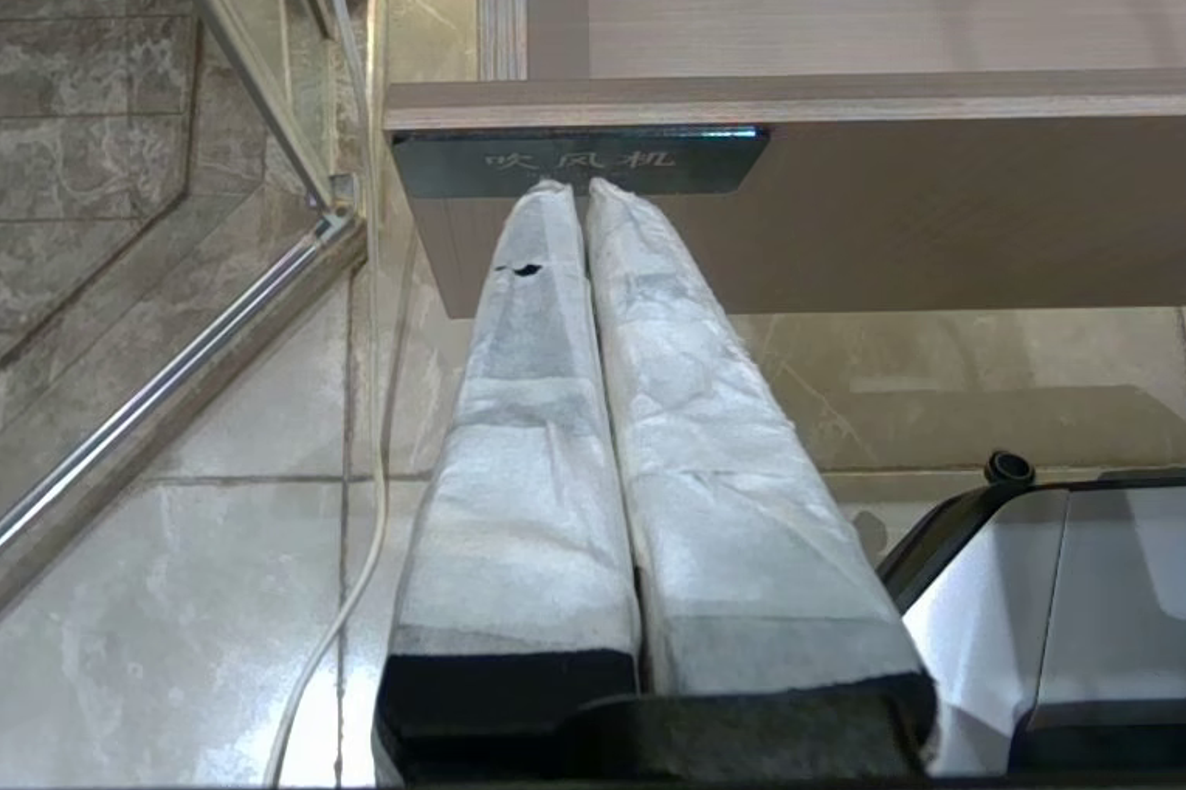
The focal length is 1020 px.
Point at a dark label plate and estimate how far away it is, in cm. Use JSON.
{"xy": [658, 161], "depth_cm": 27.9}
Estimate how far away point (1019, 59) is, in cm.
45.4
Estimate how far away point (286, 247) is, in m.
0.64
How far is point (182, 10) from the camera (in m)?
0.70
